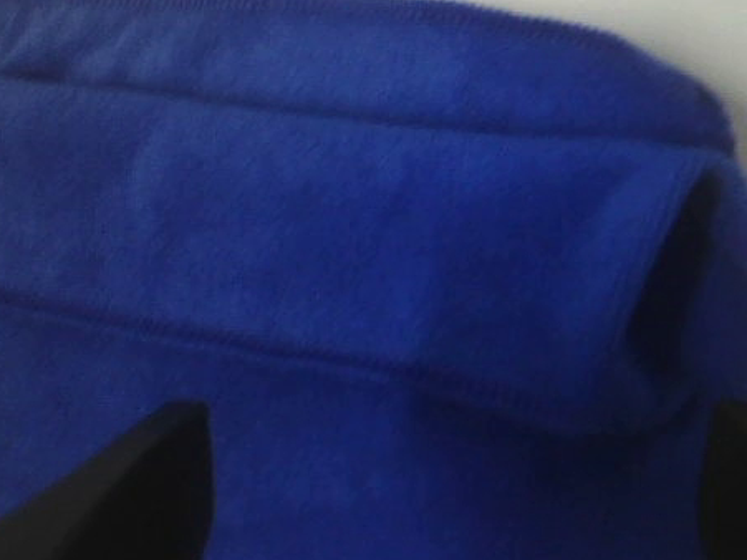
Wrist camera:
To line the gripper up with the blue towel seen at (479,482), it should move 0.01 m right and 0.03 m down.
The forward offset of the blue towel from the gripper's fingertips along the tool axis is 0.03 m.
